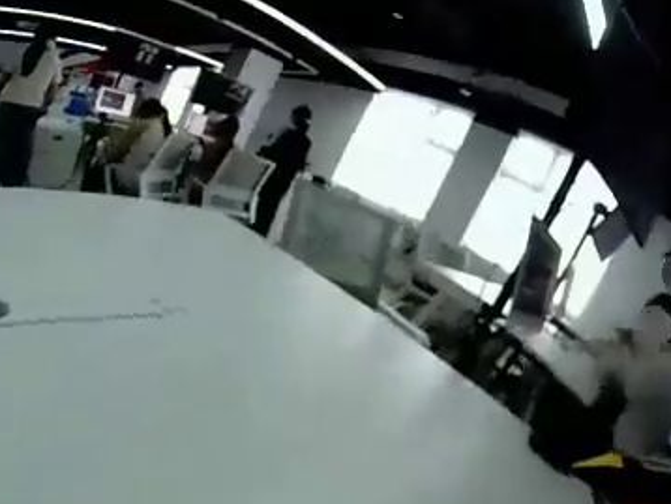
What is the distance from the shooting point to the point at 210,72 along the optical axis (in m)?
3.067

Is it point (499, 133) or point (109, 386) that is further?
point (499, 133)

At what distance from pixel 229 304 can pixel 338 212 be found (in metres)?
0.947

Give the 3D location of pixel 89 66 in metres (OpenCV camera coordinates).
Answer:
(-3.594, -3.087, 4.698)

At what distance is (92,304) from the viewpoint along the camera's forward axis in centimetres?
39.1

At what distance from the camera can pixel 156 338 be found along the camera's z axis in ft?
1.276

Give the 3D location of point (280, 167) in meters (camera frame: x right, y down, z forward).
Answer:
(-0.460, -0.731, 3.313)

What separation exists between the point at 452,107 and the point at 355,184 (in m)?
1.645

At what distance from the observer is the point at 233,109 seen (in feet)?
10.892

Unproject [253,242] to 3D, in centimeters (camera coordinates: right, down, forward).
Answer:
(-19.5, -2.6, 94.5)

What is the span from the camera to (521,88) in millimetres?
3360

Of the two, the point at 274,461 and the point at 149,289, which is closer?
the point at 274,461

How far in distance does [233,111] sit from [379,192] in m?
2.298

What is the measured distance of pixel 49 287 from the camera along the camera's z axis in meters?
0.379

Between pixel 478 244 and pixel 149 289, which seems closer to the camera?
pixel 149 289

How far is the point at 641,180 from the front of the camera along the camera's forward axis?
2.439 ft

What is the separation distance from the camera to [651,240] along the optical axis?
123.13 inches

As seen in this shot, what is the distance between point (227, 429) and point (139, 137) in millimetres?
2589

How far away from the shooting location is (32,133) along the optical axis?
1941 mm

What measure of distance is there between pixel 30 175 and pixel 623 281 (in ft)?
17.022

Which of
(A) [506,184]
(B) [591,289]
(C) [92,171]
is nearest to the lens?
(C) [92,171]

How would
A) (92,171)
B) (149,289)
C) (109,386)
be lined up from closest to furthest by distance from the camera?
(109,386)
(149,289)
(92,171)

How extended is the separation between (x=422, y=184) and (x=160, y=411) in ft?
15.526
